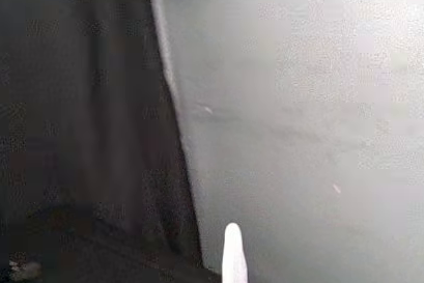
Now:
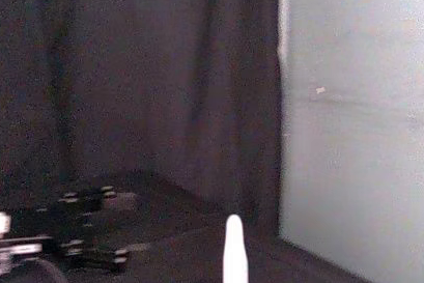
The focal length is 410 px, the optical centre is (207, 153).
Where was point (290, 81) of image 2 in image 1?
[182, 102]
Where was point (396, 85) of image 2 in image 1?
[263, 103]
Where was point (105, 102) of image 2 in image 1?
[11, 153]
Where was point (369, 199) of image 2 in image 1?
[262, 198]
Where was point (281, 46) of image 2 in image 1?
[166, 70]
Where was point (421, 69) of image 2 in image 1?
[279, 90]
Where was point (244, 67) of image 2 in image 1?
[137, 97]
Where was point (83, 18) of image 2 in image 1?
out of view
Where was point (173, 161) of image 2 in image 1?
[89, 190]
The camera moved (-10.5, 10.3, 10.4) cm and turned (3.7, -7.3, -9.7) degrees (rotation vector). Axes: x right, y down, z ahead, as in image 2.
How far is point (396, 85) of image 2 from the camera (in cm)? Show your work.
In image 1: (263, 103)
Lens distortion: small
Without the rotation = (263, 103) rotated by (-3.7, 7.3, 9.7) degrees = (322, 143)
Parallax in x = 322 − 396 = -74 px
Pixels from centre = 322 − 207 = 115 px
Depth = (focal length × move right − pixels from centre × move ahead) ÷ parallax = (410 × (-10.5) − 115 × 10.4) ÷ (-74) = (-4305 − 1196) ÷ (-74) = -5501 ÷ (-74) = 74.3 cm
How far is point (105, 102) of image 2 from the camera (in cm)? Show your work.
In image 1: (11, 153)
Lens distortion: small
Without the rotation = (11, 153) rotated by (-3.7, 7.3, 9.7) degrees = (72, 152)
Parallax in y = 152 − 102 = 50 px
Pixels from centre = 152 − 153 = -1 px
Depth = (focal length × move down − pixels from centre × move ahead) ÷ parallax = (410 × 10.3 − (-1) × 10.4) ÷ 50 = (4223 − (-10.4)) ÷ 50 = 4233.4 ÷ 50 = 84.7 cm
